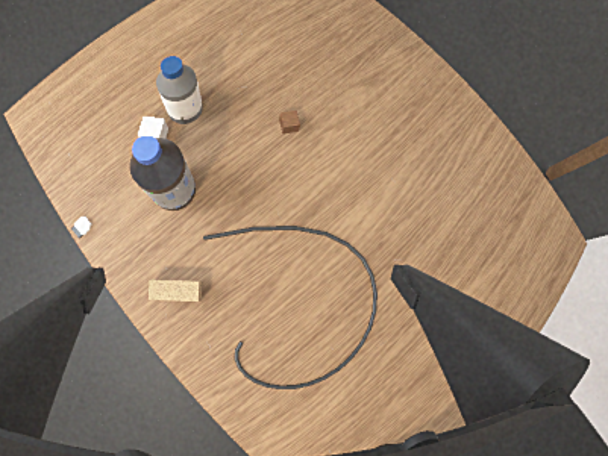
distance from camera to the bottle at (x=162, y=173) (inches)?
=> 14.8 in from the camera.
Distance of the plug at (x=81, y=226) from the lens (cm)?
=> Roughly 46.2 cm from the viewpoint.
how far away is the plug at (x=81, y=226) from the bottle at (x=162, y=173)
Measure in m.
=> About 0.204 m.
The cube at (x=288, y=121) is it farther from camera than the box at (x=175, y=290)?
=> yes
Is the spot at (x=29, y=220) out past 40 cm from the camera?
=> yes
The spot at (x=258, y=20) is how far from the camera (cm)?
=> 58.0 cm from the camera.
